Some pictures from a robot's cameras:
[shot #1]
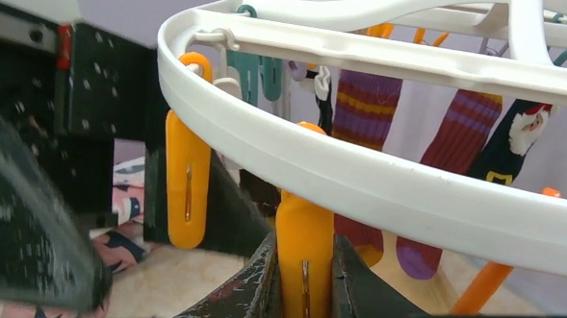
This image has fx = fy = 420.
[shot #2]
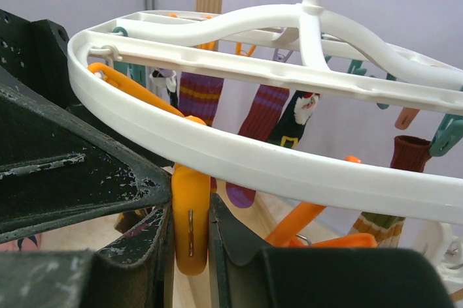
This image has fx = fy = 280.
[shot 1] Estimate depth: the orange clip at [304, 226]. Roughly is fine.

about 107 mm

